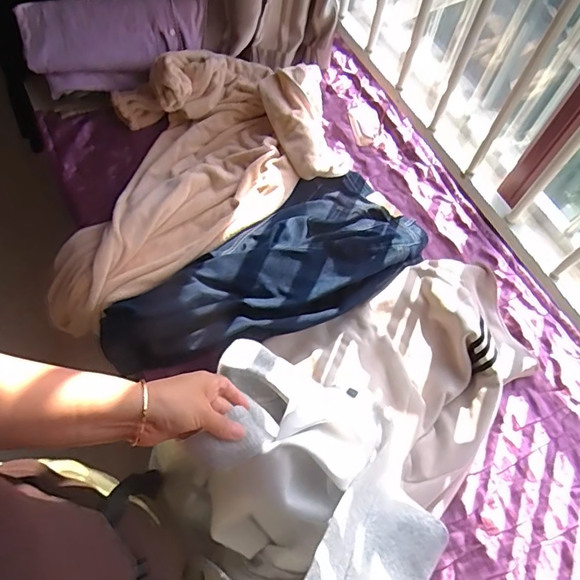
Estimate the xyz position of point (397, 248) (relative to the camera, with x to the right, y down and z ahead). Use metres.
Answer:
(0.195, -0.075, 0.858)

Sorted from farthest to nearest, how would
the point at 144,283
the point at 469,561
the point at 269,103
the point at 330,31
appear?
1. the point at 330,31
2. the point at 269,103
3. the point at 144,283
4. the point at 469,561

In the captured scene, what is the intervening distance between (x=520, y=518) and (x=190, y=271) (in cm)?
67.0

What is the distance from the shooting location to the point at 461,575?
0.71 meters

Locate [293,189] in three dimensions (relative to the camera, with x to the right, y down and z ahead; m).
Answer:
(0.006, -0.199, 0.944)

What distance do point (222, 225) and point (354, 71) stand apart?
1.798 feet

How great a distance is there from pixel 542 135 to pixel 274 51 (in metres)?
0.62

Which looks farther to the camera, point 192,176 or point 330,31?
point 330,31

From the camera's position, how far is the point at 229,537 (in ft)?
1.82

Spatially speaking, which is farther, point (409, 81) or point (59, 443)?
point (409, 81)

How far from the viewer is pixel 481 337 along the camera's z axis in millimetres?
787

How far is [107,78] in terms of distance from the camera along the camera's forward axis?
1006 mm

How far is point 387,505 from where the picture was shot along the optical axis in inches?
21.61

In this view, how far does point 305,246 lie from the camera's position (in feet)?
2.82

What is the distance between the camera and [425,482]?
724mm

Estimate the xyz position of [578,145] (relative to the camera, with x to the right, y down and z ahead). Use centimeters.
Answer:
(42.1, -21.2, 69.4)

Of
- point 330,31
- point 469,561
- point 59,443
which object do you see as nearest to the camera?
point 59,443

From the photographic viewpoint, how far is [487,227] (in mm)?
973

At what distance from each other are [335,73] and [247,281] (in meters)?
0.61

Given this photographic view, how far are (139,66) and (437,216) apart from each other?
70.6 cm

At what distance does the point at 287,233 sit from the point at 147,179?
0.31 metres

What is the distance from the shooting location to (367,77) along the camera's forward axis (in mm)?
1124
